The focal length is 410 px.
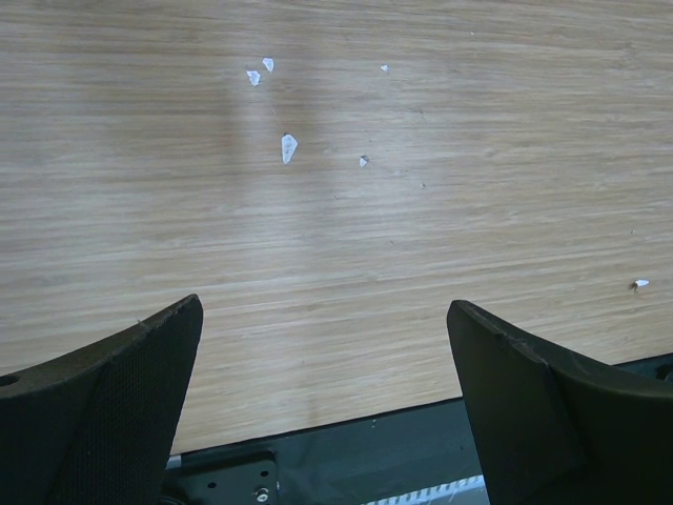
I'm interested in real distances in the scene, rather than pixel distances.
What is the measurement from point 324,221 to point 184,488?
0.232 meters

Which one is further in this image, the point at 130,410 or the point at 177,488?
the point at 177,488

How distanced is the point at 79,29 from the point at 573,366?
235 millimetres

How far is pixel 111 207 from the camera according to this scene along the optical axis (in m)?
0.224

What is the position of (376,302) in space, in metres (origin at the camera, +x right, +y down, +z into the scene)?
(0.028, 0.034, 0.298)

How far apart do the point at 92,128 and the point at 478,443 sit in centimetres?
22.1

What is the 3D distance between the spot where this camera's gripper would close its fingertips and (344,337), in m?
0.160

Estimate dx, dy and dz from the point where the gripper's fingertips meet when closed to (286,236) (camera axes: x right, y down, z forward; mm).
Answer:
(-28, -30, 109)

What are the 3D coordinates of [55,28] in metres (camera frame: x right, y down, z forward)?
(-0.129, -0.103, 0.186)

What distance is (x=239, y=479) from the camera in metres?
0.326

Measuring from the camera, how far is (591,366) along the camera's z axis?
85 millimetres

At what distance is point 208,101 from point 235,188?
0.049 m

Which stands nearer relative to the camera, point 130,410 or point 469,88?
point 130,410

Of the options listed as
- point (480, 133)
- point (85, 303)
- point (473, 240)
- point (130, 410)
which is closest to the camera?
point (130, 410)

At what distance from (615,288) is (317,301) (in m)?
0.275

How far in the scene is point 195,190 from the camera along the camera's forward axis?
0.762 feet

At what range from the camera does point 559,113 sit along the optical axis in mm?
276

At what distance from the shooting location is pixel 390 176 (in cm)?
26.1

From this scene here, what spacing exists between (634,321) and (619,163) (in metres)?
0.173

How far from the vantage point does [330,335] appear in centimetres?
29.9

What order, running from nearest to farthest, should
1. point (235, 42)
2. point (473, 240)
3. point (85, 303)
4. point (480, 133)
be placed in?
point (235, 42) → point (85, 303) → point (480, 133) → point (473, 240)

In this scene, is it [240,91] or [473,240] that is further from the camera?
[473,240]

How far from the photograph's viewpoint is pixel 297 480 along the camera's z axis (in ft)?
1.143

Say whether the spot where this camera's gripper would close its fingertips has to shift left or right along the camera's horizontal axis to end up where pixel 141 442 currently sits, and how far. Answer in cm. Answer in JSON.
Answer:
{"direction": "left", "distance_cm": 4.5}

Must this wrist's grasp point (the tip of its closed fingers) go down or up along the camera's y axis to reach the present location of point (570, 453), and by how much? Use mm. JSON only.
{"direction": "down", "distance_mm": 18}

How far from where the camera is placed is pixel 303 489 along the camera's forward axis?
355 mm

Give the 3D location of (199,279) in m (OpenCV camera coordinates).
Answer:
(-0.085, 0.015, 0.254)
